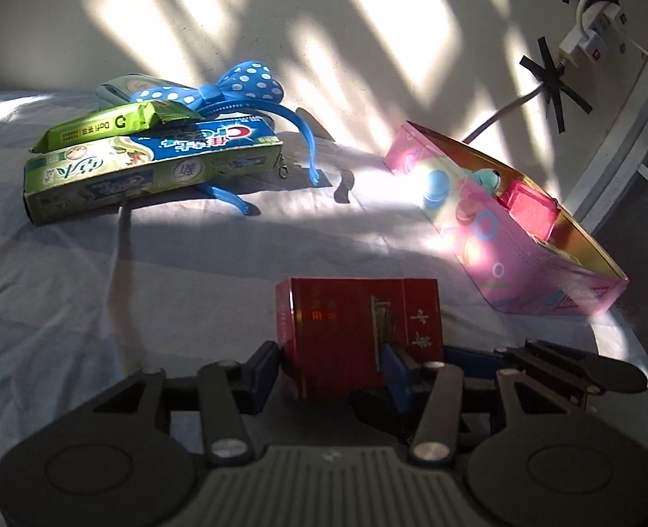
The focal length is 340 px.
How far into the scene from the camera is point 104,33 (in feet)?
0.96

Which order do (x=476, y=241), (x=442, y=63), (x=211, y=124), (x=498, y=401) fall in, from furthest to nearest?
1. (x=442, y=63)
2. (x=476, y=241)
3. (x=211, y=124)
4. (x=498, y=401)

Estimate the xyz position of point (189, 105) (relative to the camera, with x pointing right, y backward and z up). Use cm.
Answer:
(-13.0, -28.8, 15.3)

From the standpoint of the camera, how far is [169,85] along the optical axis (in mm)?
337

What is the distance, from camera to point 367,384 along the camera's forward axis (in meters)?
0.14

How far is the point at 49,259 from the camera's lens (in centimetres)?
15.6

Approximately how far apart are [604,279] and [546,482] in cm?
39.8

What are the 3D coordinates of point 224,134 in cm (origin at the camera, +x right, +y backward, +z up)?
(-7.7, -24.5, 10.0)

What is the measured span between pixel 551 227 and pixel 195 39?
594mm

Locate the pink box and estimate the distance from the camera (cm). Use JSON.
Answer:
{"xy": [514, 231], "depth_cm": 26.5}

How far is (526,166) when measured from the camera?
569mm

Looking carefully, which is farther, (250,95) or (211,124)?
(250,95)

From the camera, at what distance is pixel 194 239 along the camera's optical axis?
0.21 m

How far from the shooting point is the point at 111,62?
1.068ft

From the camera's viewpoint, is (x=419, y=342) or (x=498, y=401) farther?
(x=419, y=342)

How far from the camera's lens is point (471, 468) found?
0.05 m

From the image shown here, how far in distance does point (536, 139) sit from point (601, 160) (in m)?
0.22

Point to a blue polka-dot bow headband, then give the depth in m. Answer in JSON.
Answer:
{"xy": [229, 89], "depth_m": 0.310}

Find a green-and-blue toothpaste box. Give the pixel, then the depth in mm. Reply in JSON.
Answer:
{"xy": [151, 162], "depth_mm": 200}

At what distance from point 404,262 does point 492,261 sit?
85 millimetres

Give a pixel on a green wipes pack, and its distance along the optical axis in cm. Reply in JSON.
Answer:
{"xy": [109, 125], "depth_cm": 19.4}
